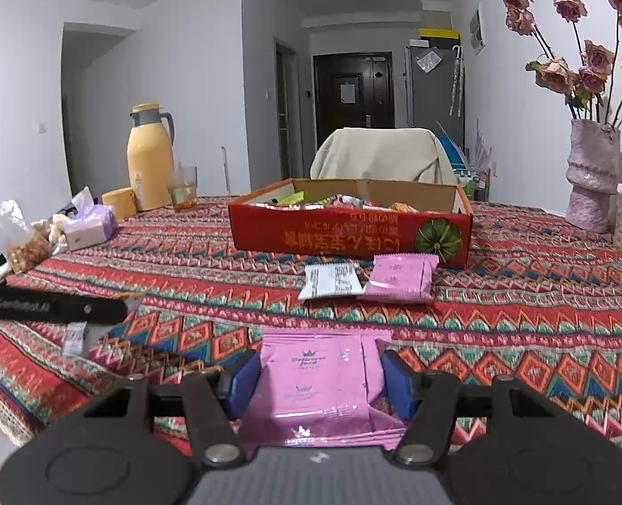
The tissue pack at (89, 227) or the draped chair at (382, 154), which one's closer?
tissue pack
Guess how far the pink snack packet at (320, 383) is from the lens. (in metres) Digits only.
0.12
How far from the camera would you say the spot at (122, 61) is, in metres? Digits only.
2.81
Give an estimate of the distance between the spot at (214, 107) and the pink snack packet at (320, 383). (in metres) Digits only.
3.15
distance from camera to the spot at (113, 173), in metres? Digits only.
3.34
